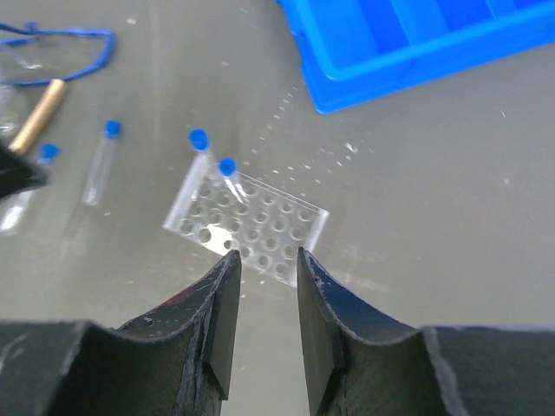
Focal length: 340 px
Looking down the gripper's axis, the fingertips are behind the blue bin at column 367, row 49 by two hundred eighty-four millimetres.
From the end effector fingertips to the blue-capped test tube at column 228, row 166 it is one hundred twenty-eight millimetres.
Measured left/right from the fingertips, the blue bin sits one hundred one millimetres right.
